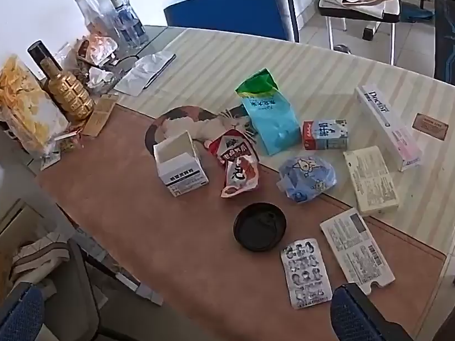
Q1. Is this statement true or false: the red snack packet located at (237, 166) is not to the right of the blue wrapper?
A1. true

Q2. Reading the photo left to right like a line of English text, do you come to the blister pack before or after the photo's centre?
A2. after

Q3. Listing the red snack packet located at (237, 166) and the blue wrapper by position from left to right, someone accidentally reversed the order. Which ended up last, the red snack packet located at (237, 166) or the blue wrapper?
A3. the red snack packet

